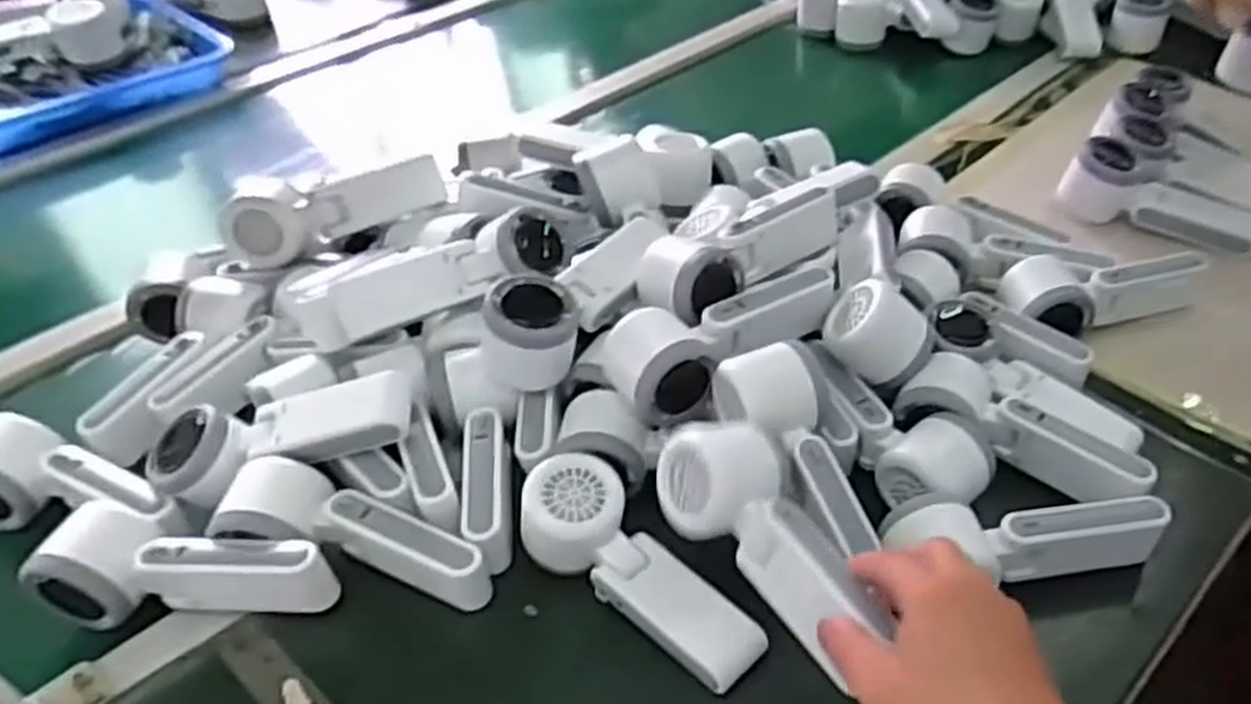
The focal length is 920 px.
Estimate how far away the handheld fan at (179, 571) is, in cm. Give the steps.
Edges: (18, 573), (335, 573)
Actual span ≈ 18.2 cm
Span in pixels = 335 − 18 = 317 px
Depth = focal length × actual span / span in pixels = 920 × 18.2 / 317 = 52.8 cm
